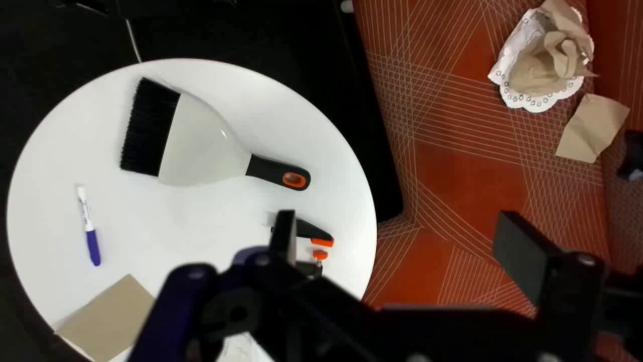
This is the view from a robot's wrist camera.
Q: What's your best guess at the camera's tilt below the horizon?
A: ~73 degrees
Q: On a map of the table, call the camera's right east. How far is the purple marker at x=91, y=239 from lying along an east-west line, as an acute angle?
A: ~88 degrees
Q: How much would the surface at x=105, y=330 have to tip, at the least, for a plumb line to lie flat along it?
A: ~85 degrees
